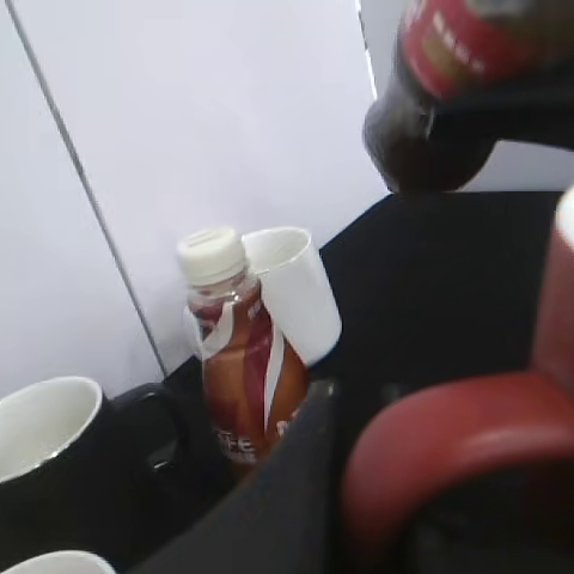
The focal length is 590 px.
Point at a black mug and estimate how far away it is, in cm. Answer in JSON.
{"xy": [56, 478], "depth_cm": 27.7}
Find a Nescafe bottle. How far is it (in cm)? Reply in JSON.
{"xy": [254, 373], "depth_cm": 28.9}
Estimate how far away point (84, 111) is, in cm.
40.2
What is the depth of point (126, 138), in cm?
42.9
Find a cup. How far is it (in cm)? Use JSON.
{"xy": [286, 301], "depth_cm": 41.5}
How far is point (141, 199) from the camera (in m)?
0.443
